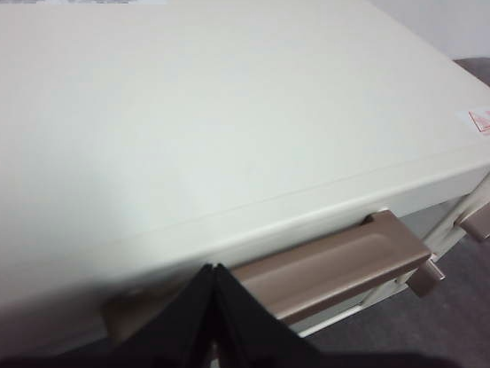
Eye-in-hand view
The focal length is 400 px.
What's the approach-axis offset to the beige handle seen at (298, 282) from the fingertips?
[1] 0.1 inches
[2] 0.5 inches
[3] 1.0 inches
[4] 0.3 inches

[3] 1.0 inches

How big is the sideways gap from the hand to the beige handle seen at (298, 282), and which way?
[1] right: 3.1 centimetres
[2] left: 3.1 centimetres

[1] right: 3.1 centimetres

